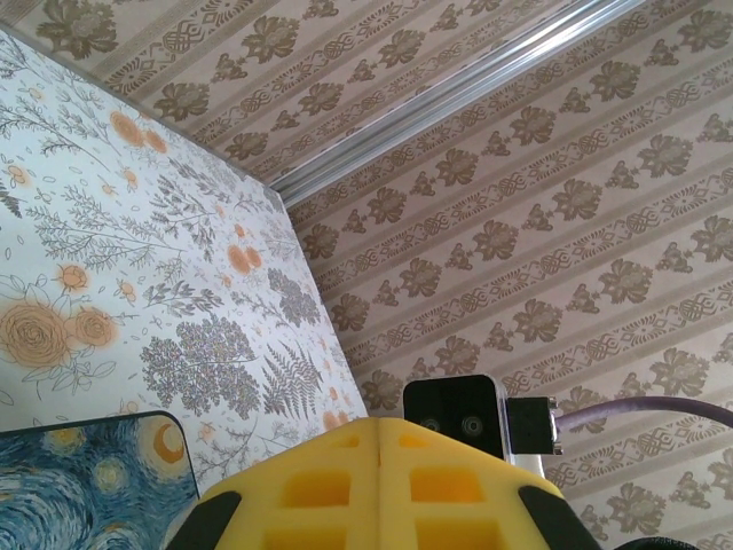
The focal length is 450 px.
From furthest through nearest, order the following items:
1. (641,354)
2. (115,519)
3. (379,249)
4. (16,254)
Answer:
(379,249) > (641,354) > (16,254) > (115,519)

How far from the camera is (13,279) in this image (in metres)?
0.272

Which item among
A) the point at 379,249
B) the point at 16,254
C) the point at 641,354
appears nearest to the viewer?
the point at 16,254

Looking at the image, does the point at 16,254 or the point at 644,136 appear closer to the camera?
the point at 16,254

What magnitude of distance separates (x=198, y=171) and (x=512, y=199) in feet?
1.535

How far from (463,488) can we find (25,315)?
0.300 meters

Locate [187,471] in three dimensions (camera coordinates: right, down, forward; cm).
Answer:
(-9.5, 10.1, 22.9)

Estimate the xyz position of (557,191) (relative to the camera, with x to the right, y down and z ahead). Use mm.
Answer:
(290, -130, 691)

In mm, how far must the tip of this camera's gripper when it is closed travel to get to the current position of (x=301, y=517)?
37

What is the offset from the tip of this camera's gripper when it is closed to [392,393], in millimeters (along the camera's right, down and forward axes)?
(34, 157, 633)

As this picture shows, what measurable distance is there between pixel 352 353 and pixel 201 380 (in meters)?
0.394

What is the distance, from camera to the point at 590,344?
647 millimetres

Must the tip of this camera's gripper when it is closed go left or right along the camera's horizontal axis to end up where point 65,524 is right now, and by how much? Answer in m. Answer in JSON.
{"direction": "left", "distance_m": 0.117}

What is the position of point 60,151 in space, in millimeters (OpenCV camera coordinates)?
(-251, -100, 357)

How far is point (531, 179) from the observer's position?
2.314 ft

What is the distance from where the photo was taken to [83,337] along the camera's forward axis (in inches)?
11.72

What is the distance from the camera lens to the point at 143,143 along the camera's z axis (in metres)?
0.470

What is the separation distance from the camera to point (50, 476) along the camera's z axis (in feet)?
0.556

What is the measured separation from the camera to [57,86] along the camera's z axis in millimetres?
390

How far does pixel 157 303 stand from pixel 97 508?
0.732ft

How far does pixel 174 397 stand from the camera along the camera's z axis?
348 mm

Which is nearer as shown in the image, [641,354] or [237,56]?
[237,56]

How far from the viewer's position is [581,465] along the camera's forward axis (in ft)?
2.064

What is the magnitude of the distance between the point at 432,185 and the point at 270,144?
0.896ft

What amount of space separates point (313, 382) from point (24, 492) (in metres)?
0.421

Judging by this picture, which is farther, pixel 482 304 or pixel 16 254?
pixel 482 304

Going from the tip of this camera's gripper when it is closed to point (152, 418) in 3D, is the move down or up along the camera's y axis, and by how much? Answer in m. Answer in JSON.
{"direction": "down", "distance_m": 0.038}
